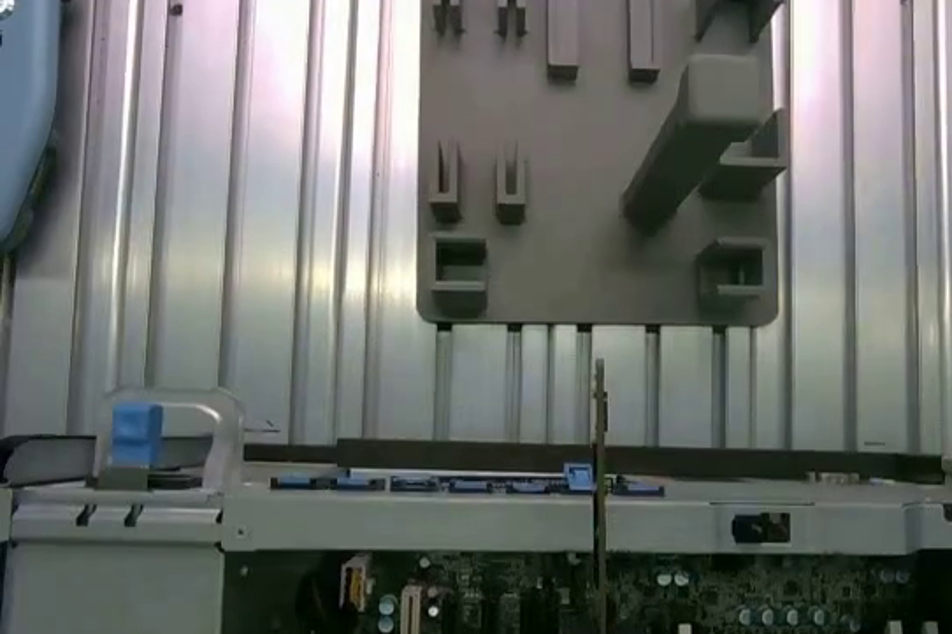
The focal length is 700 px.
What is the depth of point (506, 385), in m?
0.394
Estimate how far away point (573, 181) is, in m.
0.397
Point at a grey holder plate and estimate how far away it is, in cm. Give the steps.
Pixel: (536, 136)
Edges: (420, 138), (784, 142)
Size in the image = sqrt((784 - 420)^2 + (142 - 138)^2) = 364 px
Physical size ≈ 20.1 cm
Distance from the camera = focal length * physical size / size in the image = 700 * 20.1 / 364 = 38.7 cm
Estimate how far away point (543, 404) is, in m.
0.395
